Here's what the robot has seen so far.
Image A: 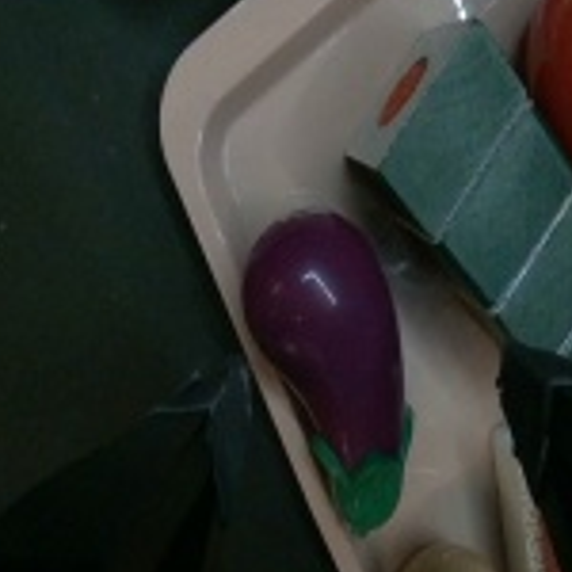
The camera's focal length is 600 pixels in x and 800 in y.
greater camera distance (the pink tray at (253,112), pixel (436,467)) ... pixel (436,467)
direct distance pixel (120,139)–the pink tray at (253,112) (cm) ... 4.2
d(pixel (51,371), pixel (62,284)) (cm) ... 2.3
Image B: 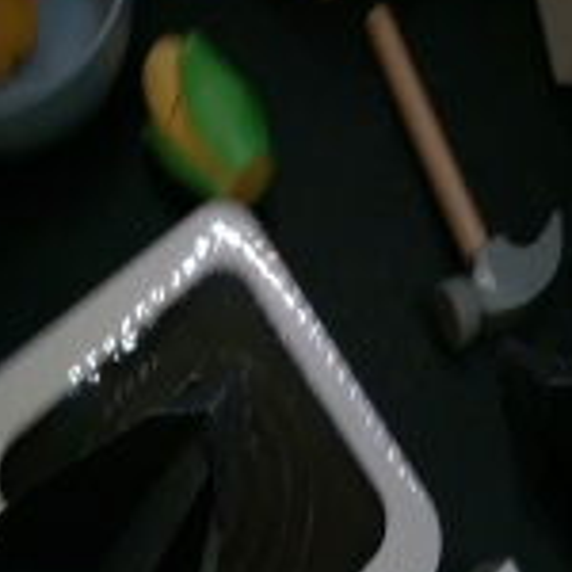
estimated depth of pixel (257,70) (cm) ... 34.1
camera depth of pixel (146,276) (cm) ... 26.2
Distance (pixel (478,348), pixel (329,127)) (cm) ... 12.0
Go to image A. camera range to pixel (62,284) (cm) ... 20.1
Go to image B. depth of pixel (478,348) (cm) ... 29.2
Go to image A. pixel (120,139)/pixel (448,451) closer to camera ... pixel (120,139)
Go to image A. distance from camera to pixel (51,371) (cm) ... 20.5
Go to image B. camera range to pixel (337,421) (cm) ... 24.5
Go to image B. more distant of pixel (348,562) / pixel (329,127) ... pixel (329,127)
